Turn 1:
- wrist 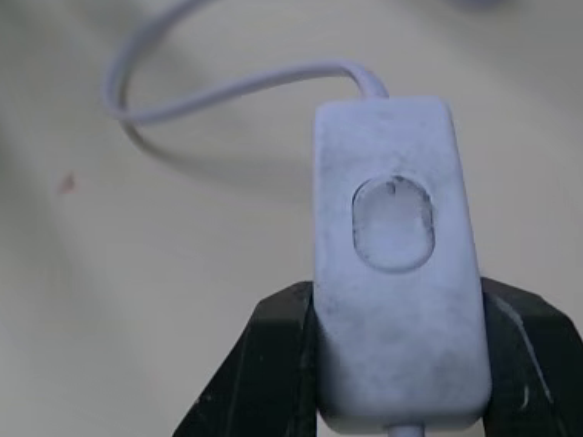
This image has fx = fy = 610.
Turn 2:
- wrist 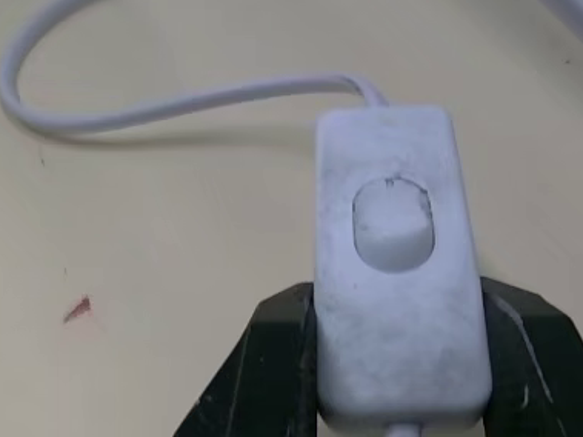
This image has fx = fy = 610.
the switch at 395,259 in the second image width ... 0.01 metres
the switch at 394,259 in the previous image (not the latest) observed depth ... 0.09 metres
